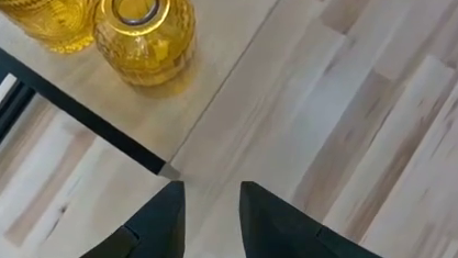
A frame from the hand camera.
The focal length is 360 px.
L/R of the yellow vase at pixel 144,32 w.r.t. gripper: left
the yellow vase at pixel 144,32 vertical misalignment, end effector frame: up: 43 mm
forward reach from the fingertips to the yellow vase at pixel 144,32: 94 mm
